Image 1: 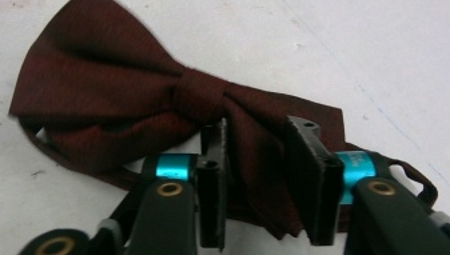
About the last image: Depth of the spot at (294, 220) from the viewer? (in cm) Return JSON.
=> {"estimate_cm": 9.1}
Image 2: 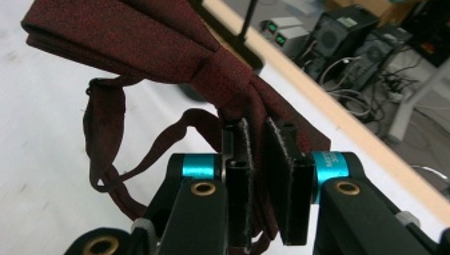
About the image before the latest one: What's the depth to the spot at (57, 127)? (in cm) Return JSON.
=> {"estimate_cm": 9.6}
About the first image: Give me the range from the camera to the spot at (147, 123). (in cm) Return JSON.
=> {"estimate_cm": 9.7}
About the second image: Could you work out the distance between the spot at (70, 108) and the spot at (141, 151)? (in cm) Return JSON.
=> {"estimate_cm": 7.3}
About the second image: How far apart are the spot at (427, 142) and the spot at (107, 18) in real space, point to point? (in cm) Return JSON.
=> {"estimate_cm": 183.1}
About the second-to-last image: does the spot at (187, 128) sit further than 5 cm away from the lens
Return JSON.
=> {"estimate": true}
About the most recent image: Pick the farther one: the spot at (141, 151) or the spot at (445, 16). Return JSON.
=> {"estimate": "spot at (445, 16)"}
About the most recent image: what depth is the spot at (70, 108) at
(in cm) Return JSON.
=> {"estimate_cm": 24.8}
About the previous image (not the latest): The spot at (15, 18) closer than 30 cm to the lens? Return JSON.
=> {"estimate": true}
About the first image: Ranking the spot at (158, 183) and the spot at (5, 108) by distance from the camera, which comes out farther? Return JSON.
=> {"estimate": "spot at (5, 108)"}
